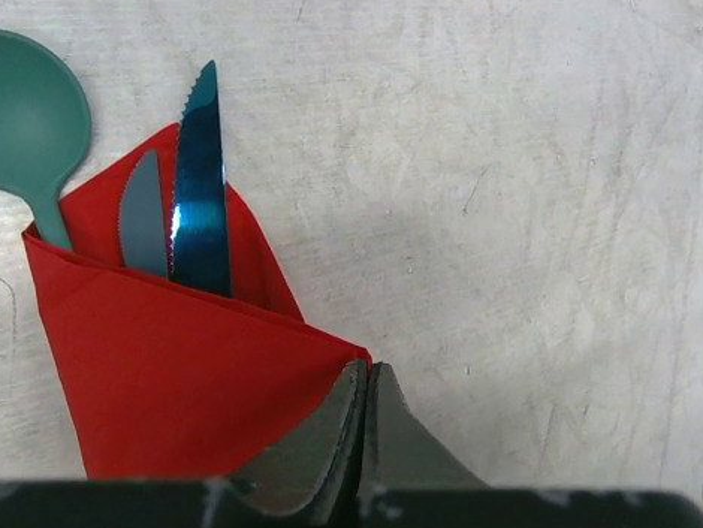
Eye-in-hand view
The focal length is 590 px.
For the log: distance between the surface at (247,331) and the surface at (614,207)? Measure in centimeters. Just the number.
19.6
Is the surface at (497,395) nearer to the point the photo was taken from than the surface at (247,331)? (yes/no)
No
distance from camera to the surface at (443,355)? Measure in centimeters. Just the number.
24.7
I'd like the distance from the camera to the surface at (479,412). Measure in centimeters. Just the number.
25.4
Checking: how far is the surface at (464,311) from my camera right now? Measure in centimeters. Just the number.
25.0
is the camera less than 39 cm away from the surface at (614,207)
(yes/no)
Yes
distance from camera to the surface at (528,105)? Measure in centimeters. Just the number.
26.2
